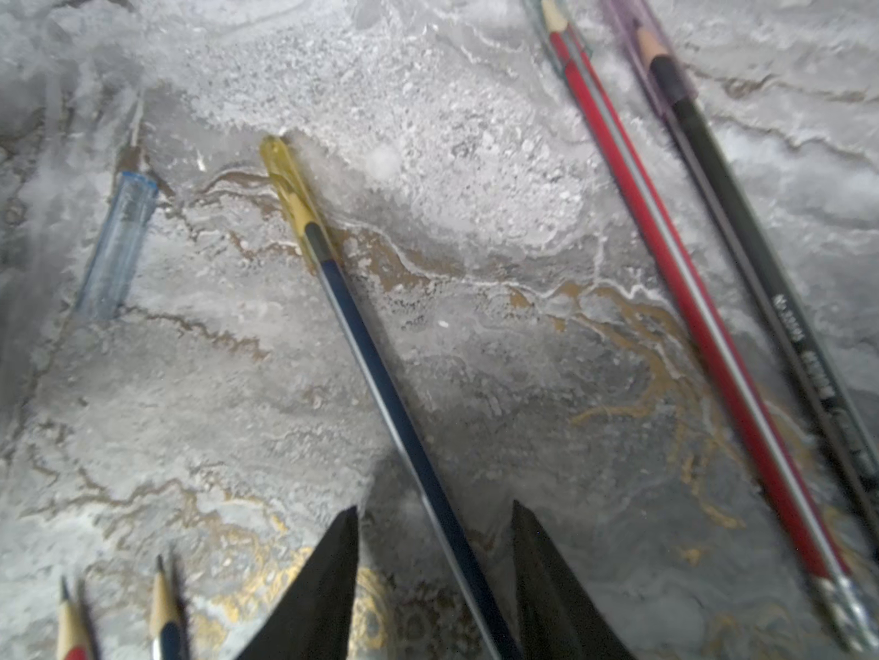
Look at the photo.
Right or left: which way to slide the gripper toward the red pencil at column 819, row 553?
Right.

